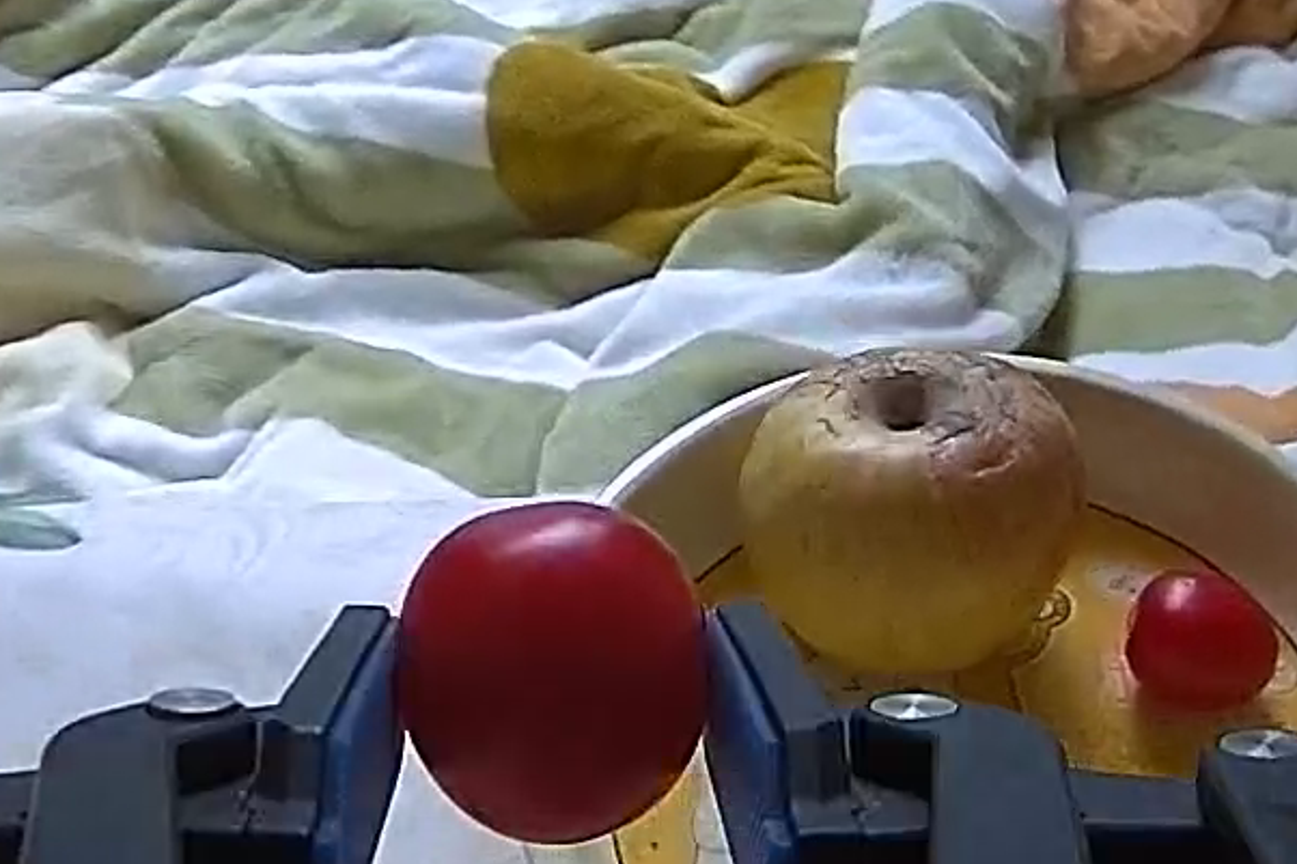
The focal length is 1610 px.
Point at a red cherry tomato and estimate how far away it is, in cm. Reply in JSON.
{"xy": [552, 625], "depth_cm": 13.3}
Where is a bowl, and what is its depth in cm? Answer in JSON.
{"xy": [1175, 481], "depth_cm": 35.3}
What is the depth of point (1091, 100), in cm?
83.0
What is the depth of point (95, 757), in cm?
9.9
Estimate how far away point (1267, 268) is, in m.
0.726
